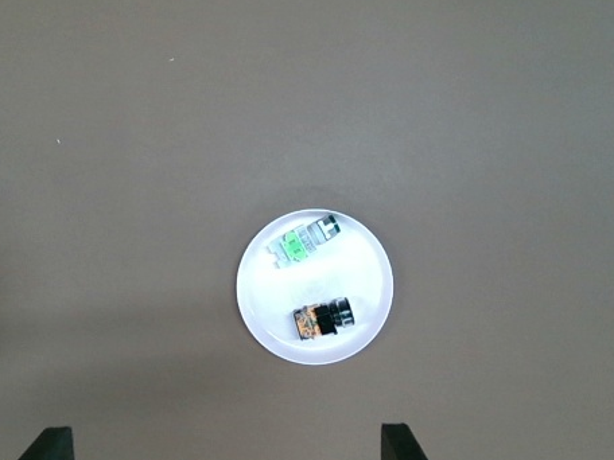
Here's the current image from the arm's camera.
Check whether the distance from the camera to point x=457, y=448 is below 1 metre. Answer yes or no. yes
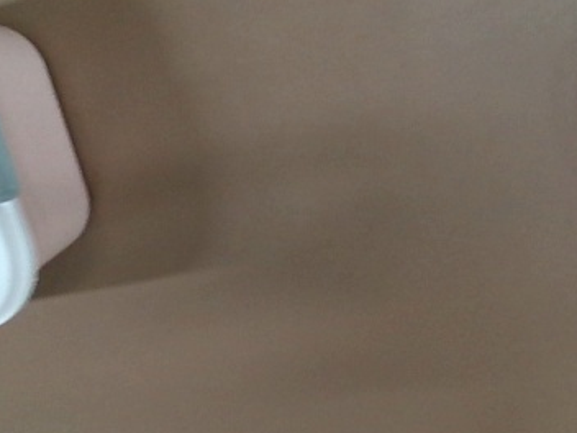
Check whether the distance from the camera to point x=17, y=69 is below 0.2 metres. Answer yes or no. no
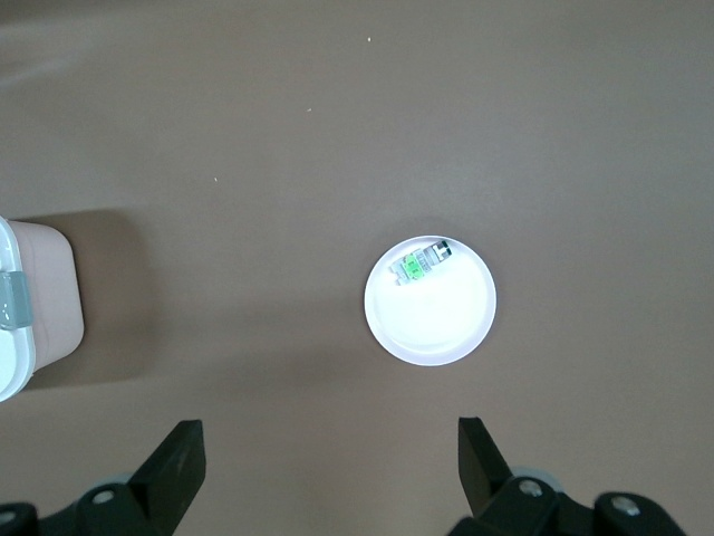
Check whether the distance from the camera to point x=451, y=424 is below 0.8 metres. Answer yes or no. yes
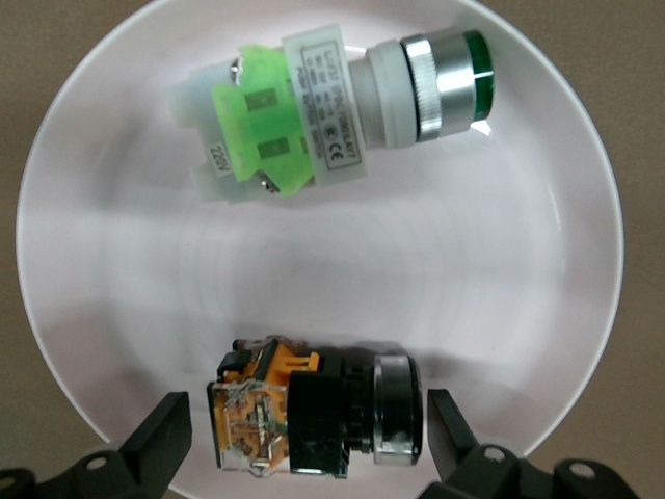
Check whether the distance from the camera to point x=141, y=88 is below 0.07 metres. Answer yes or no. no
